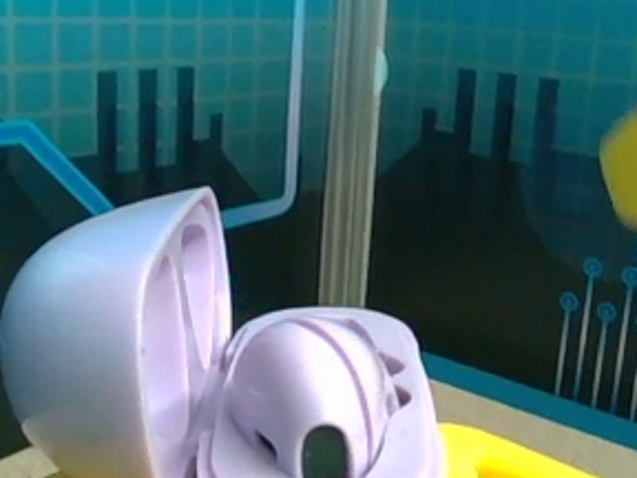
The camera sees the point at (582, 202) at a depth of 80.3 cm.
Relative to the point at (328, 361), the point at (328, 242) is further back by 88.5 cm.
Relative to the camera, the point at (569, 237) is deeper than the point at (85, 437) by 75.2 cm.
The point at (175, 434) lies at a distance from the point at (328, 242) of about 88.6 cm.
